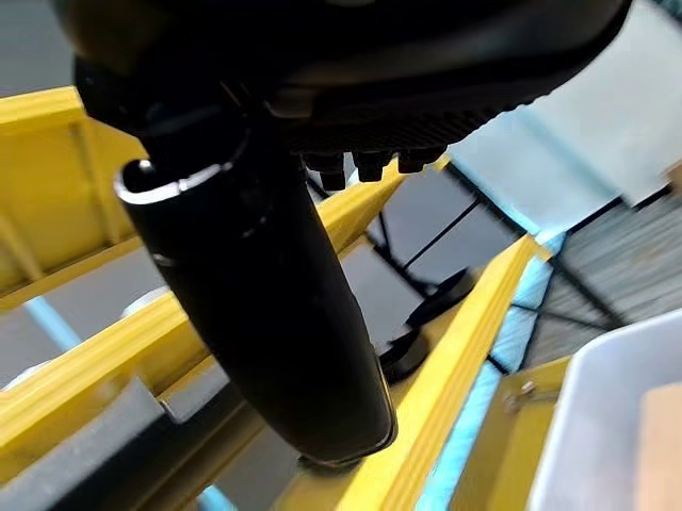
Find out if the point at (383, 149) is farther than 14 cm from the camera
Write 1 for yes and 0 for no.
0

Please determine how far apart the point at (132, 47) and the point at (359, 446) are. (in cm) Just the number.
9.4

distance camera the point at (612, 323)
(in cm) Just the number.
74.6

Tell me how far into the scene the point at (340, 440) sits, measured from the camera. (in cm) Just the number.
8.2

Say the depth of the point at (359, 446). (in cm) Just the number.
8.5

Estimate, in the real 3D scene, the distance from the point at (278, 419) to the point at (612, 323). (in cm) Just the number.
93.7

